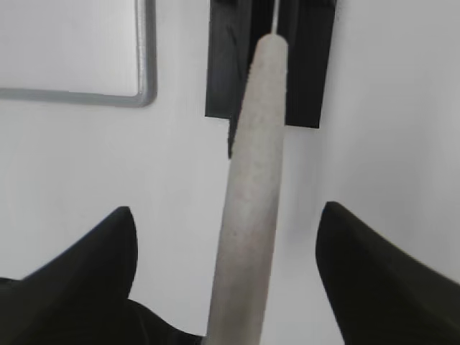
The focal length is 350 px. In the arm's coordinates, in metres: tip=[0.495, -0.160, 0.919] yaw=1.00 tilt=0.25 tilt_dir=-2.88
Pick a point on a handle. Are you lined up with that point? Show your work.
Handle: at (251, 179)
Going straight down, the gripper lands at: (228, 233)
Offset right in the image ≈ 0.009 m
Offset up in the image ≈ 0.023 m
Image right, in the arm's axes = (cos(yaw), sin(yaw)) = (cos(1.00), sin(1.00)) = (0.540, 0.841)
Image up, in the arm's axes = (-sin(yaw), cos(yaw)) = (-0.841, 0.540)
Move = offset right * image right + offset up * image up = 0.009 * (0.540, 0.841) + 0.023 * (-0.841, 0.540) = (-0.014, 0.020) m
Goal = tip + move = (0.495, -0.160) + (-0.014, 0.020) = (0.481, -0.140) m
Distance to move = sqrt((-0.014)^2 + 0.020^2) = 0.024 m
Lined up (within 0.02 m)? 0.024 >= 0.02, so no
